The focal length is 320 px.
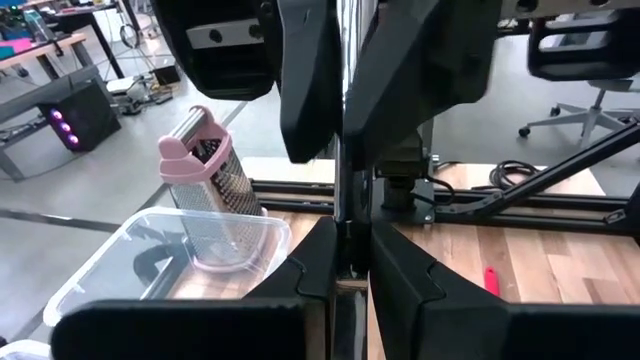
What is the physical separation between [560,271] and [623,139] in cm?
20.3

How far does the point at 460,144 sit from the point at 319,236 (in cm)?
243.3

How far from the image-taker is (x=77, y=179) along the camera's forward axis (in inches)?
103.75

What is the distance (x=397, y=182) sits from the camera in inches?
22.53

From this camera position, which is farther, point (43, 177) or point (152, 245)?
point (43, 177)

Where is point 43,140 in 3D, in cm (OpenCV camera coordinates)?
(-269.9, -40.9, 310.1)

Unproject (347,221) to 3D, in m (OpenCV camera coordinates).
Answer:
(0.008, 0.012, 0.098)

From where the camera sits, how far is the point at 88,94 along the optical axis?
2865 mm

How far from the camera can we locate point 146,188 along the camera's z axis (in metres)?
2.394

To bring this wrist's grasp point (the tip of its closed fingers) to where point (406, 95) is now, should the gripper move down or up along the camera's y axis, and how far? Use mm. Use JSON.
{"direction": "up", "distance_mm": 42}

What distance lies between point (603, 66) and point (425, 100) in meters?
0.078

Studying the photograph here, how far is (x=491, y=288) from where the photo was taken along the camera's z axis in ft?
1.544

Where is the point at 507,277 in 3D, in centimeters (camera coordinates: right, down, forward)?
(27.9, 14.3, 48.4)

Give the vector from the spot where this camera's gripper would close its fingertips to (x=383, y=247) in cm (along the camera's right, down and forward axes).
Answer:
(0.6, -0.2, -2.6)

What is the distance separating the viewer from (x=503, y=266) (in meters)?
0.500

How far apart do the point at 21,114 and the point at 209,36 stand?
3.561m

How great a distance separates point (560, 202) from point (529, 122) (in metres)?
2.206

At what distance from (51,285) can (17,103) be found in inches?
61.49

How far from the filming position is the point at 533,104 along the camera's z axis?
258.4 cm

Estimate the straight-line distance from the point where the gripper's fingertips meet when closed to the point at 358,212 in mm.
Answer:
16

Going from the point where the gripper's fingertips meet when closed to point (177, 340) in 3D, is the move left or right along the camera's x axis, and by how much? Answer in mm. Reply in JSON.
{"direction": "left", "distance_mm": 26}

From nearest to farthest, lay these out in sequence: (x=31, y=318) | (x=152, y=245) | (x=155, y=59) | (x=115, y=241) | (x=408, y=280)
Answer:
(x=408, y=280)
(x=115, y=241)
(x=152, y=245)
(x=31, y=318)
(x=155, y=59)

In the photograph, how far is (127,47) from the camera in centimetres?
414.4

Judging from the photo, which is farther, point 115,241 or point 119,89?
point 119,89

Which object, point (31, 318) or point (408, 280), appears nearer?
point (408, 280)

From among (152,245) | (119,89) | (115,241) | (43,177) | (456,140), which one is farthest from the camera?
(119,89)

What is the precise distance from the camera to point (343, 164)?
97 millimetres
